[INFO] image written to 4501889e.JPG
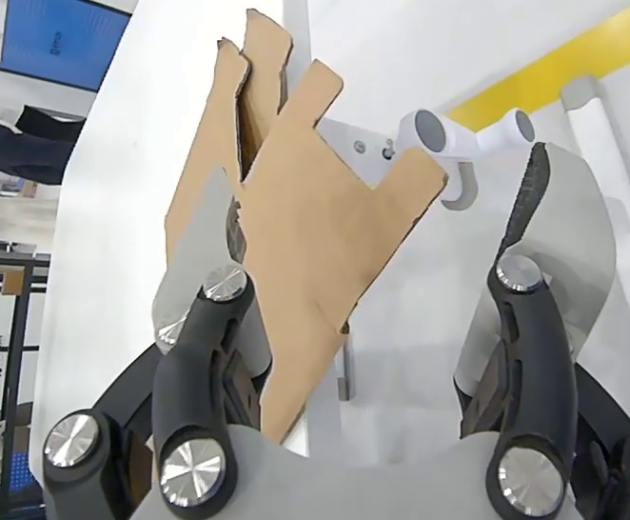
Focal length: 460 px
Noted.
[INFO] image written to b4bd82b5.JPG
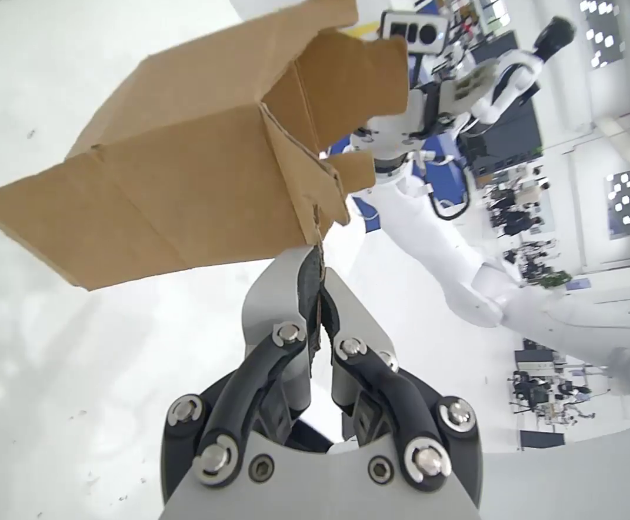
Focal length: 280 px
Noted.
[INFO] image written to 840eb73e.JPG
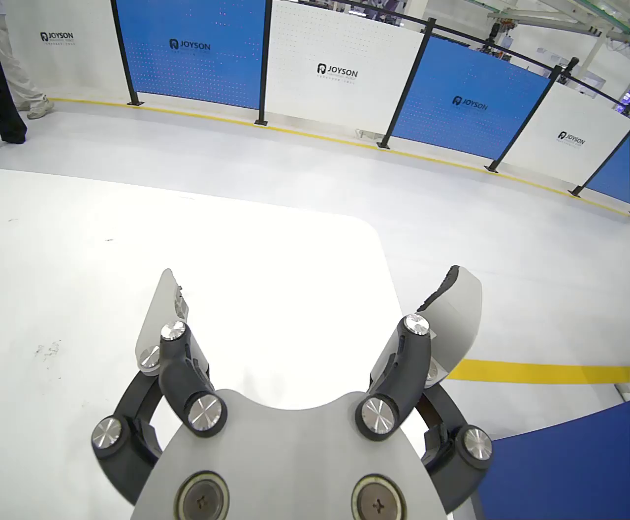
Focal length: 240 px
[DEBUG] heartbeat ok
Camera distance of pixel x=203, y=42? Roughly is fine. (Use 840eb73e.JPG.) Roughly 2045 millimetres from the viewpoint.
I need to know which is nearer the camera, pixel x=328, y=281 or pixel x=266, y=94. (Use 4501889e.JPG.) pixel x=328, y=281
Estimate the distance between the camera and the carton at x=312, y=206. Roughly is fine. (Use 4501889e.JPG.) I'd say 167 millimetres.
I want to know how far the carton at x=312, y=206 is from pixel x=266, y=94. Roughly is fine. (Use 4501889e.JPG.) Just about 60 millimetres.
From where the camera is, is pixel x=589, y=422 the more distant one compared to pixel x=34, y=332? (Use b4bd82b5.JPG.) Yes.
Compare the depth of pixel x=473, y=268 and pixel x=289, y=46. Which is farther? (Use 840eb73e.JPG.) The farther one is pixel x=289, y=46.
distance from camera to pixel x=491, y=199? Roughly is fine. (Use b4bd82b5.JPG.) Roughly 5911 millimetres from the viewpoint.
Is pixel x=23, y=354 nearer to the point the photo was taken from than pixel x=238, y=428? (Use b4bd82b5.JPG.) No.
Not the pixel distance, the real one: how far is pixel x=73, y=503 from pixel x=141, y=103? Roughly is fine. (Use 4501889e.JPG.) The distance is about 454 millimetres.
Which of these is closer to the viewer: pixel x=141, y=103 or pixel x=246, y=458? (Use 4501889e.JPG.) Pretty sure it's pixel x=246, y=458.
